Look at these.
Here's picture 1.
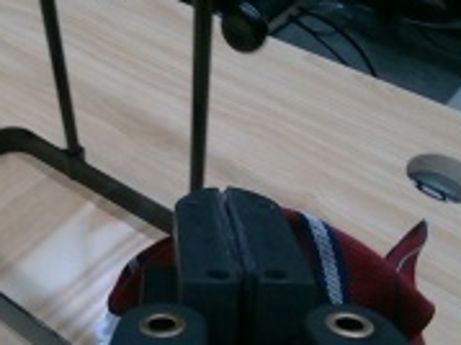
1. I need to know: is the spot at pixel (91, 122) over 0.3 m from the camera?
Yes
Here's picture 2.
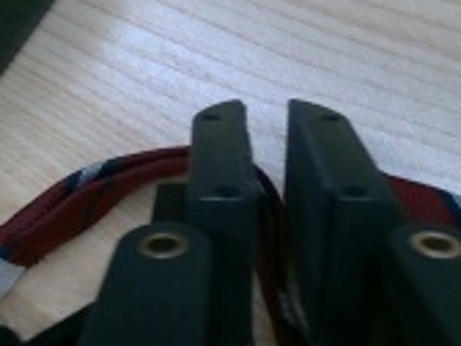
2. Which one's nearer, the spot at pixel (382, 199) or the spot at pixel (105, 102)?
That would be the spot at pixel (382, 199).
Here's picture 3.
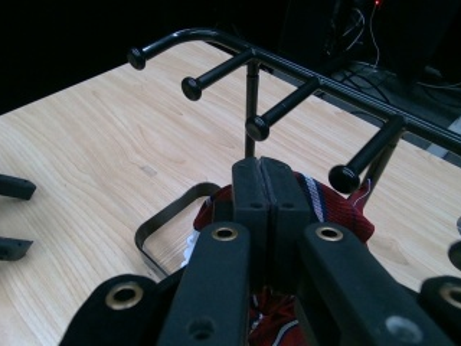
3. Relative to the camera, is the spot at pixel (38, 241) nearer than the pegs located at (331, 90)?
No
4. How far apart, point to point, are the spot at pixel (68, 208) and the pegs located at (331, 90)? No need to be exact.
I'd say 0.30 m.
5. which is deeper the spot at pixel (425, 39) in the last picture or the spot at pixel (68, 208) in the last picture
It would be the spot at pixel (425, 39) in the last picture.
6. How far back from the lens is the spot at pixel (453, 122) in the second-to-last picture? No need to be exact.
The depth is 0.12 m.
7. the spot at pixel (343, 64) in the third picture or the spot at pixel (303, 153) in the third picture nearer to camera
The spot at pixel (303, 153) in the third picture is in front.
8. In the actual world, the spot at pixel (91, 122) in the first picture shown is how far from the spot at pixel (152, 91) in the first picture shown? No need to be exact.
It's about 0.06 m.
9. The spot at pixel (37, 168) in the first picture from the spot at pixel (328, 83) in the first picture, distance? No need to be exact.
About 0.25 m, straight-line.
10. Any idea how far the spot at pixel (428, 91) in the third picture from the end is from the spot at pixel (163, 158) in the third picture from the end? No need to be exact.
Roughly 1.44 m.
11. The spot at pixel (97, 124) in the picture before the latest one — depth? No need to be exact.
It's about 0.13 m away.
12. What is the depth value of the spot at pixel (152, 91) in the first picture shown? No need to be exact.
0.44 m, roughly.
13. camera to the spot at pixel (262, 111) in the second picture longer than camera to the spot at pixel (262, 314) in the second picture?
Yes
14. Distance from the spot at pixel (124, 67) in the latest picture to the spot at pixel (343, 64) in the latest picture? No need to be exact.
I get 1.49 m.
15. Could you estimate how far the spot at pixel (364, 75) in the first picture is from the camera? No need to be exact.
Approximately 0.49 m.
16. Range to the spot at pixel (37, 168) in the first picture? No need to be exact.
Somewhere near 0.35 m.
